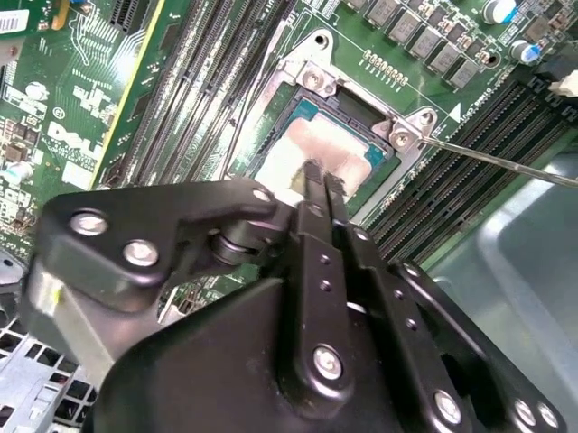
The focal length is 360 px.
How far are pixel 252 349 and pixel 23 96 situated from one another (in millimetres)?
162

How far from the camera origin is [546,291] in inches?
5.59

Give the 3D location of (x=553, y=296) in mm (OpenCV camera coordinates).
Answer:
(104, 32, 139)

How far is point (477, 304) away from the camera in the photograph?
0.546 ft

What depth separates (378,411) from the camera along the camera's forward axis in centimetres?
6.6

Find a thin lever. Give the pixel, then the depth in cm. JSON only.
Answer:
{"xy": [506, 163], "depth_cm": 11.2}

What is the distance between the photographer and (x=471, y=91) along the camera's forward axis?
149 millimetres

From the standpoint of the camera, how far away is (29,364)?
0.746 feet

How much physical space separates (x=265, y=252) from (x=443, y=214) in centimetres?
10.8

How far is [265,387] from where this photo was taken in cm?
6.0

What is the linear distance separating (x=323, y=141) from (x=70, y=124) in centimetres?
11.6

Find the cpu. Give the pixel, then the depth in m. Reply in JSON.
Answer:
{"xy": [312, 144], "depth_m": 0.155}

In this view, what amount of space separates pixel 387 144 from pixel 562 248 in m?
0.083

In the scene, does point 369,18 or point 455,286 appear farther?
point 455,286

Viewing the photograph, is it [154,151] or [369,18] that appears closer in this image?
[369,18]

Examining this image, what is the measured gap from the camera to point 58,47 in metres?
0.145

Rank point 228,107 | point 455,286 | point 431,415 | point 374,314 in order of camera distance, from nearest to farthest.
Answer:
1. point 431,415
2. point 374,314
3. point 228,107
4. point 455,286

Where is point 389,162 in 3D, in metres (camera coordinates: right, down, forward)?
(0.048, -0.024, 0.167)

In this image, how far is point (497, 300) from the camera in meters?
0.159
